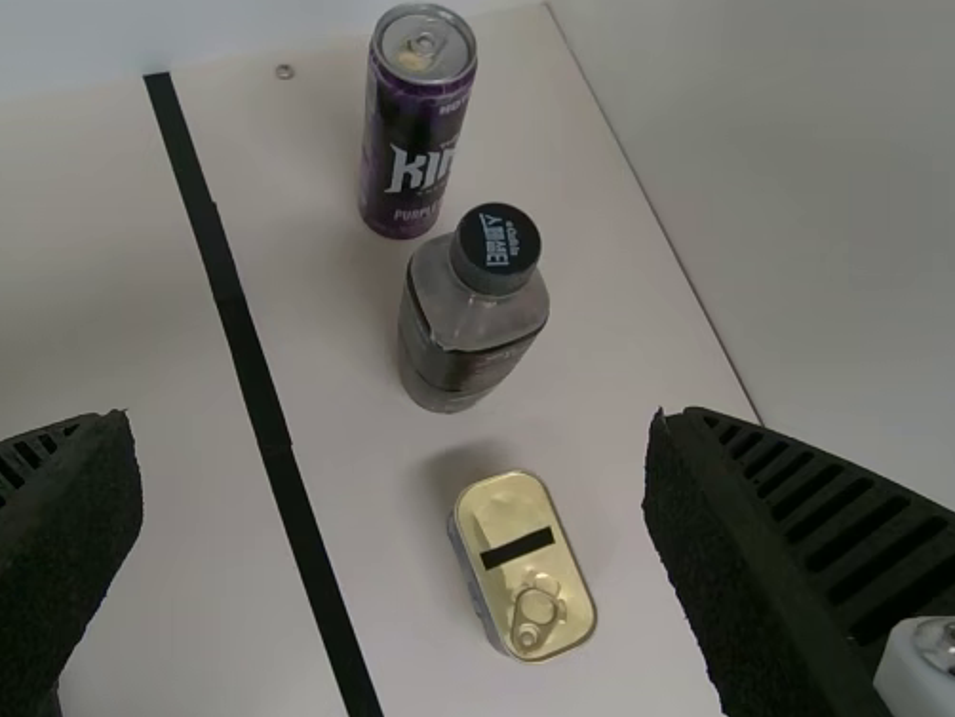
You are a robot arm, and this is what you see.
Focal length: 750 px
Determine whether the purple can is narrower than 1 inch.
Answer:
no
